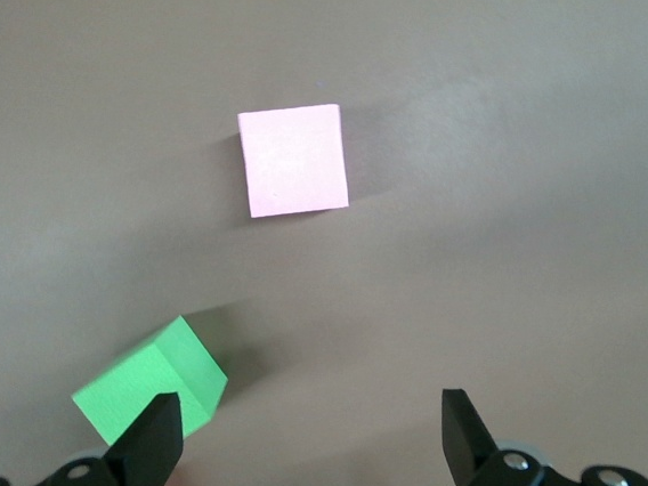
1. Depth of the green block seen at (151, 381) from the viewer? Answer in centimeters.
The depth is 27.3 cm.
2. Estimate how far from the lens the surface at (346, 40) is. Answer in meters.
0.314 m, roughly.
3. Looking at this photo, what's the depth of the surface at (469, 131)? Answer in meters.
Its depth is about 0.324 m.
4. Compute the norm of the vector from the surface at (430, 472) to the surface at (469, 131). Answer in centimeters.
They're about 27.1 cm apart.
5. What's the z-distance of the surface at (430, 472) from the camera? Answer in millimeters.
Depth: 352 mm.
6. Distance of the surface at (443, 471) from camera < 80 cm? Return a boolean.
True
